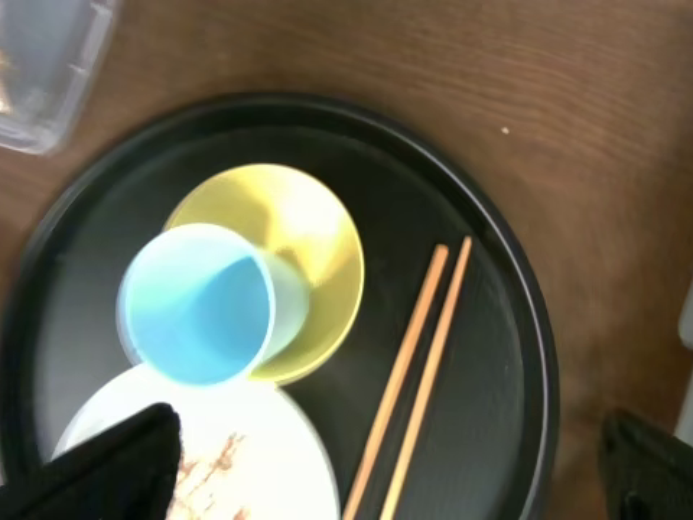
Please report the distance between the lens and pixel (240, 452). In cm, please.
29.3 centimetres.
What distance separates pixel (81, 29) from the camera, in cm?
36.6 centimetres.
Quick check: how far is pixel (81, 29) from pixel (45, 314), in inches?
8.4 inches.
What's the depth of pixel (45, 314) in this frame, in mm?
347 millimetres.
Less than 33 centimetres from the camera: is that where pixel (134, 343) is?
Yep.
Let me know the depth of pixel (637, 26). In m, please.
0.275 metres.
